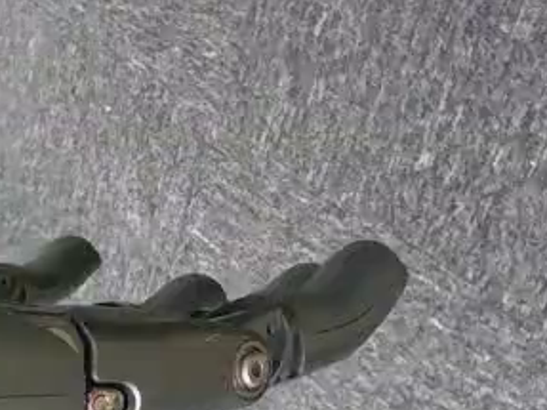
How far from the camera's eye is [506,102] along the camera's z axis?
2.000 feet

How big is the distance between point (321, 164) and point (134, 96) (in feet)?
0.811

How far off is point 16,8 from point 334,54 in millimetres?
480

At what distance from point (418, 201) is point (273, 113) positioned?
158mm

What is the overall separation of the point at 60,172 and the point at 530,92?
57.7 centimetres

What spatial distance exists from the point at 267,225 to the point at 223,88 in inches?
5.34

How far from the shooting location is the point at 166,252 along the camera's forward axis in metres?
0.874

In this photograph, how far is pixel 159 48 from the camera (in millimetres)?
827

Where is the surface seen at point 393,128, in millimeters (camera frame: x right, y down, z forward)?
(93, -61, 672)

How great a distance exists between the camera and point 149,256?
89.4cm

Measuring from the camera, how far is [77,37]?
91.0 centimetres

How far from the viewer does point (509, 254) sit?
630 mm

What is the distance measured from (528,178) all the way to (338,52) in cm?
18.5

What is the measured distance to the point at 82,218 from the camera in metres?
0.963

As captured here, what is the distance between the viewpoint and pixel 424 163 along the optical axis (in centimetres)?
66.2

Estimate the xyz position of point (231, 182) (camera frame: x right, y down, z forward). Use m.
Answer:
(-0.043, -0.022, 0.796)

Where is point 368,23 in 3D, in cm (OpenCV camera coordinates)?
(7.4, -14.5, 66.9)

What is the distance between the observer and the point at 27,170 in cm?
102.4
